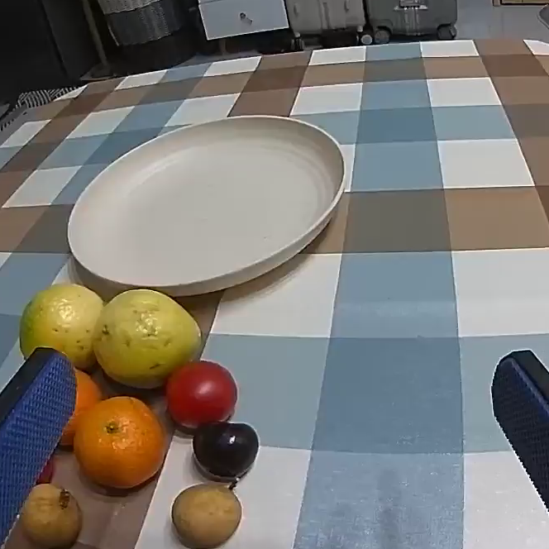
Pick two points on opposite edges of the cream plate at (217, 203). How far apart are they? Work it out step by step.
Actual span ≈ 19.3 cm
Edges: (68, 243), (345, 171)
Span in the image = √((345 - 68)² + (243 - 171)²) = 286 px
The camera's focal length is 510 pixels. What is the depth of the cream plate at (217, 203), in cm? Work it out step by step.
Depth = focal length × actual span / span in the image = 510 × 19.3 / 286 = 34.4 cm
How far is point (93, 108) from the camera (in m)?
0.598
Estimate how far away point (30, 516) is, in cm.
16.5
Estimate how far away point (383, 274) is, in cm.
28.4
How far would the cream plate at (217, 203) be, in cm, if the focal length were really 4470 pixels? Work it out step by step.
Depth = focal length × actual span / span in the image = 4470 × 19.3 / 286 = 301.6 cm
